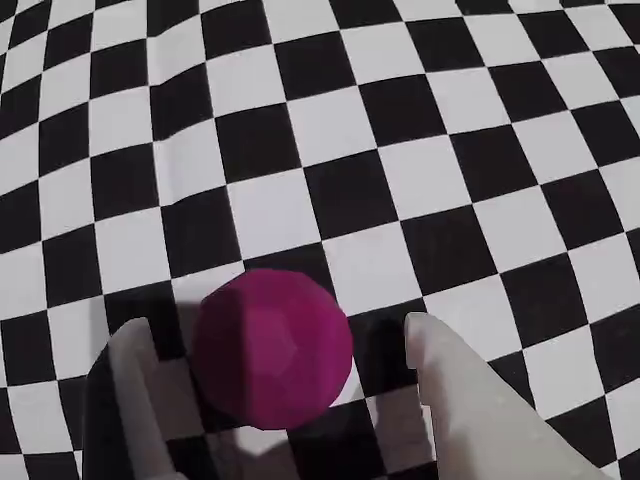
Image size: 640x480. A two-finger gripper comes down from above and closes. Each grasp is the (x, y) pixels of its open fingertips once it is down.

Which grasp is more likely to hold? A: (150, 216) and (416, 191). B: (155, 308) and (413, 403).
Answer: B

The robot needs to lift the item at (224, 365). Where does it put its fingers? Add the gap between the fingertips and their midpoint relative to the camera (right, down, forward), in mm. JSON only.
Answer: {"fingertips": [[217, 455], [344, 249]], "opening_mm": 57, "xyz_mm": [-18, 26, 119]}

